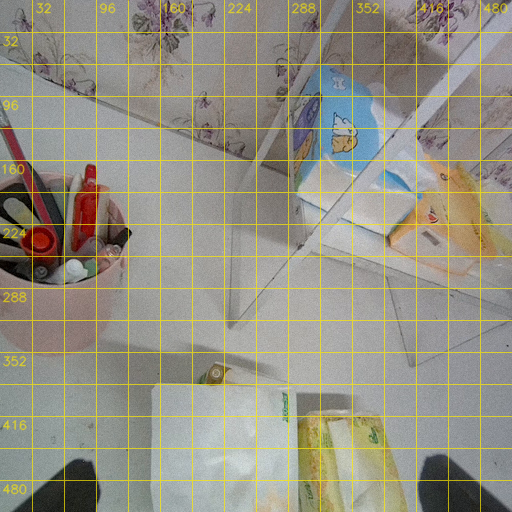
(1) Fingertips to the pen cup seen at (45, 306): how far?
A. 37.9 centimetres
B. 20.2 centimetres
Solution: B
